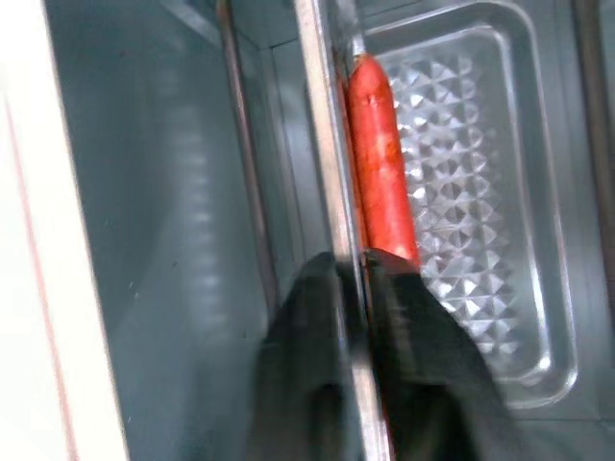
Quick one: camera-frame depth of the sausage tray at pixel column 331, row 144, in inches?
around 3.3 in

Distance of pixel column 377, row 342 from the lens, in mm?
around 70 mm

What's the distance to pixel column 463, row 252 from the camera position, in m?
around 0.267 m

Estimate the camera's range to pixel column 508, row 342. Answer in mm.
around 254 mm

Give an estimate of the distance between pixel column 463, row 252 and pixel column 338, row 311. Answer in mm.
around 225 mm

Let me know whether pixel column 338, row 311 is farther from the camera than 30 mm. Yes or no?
yes

